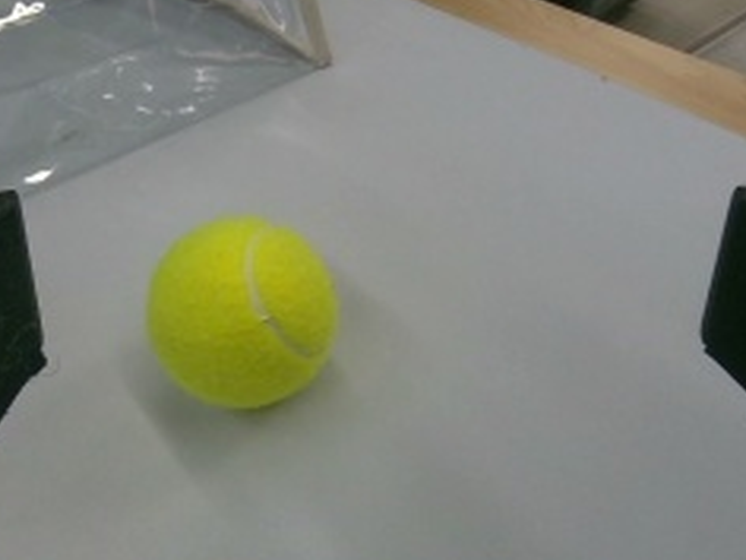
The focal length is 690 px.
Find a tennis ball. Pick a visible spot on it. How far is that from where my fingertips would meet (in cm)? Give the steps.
Where the fingertips would meet: pixel (375, 280), depth ≈ 11.2 cm
Tennis ball: pixel (241, 305), depth ≈ 21.2 cm
Forward = object depth - fingertip depth = 21.2 - 11.2 = 10.0 cm
Right of the fingertips ≈ -3.3 cm
Down from the fingertips ≈ 1.5 cm
Distance = √(forward² + right² + down²) = √(10.0² + (-3.3)² + 1.5²) = 10.6 cm
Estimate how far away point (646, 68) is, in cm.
44.2
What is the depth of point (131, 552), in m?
0.213
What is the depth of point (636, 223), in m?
0.312
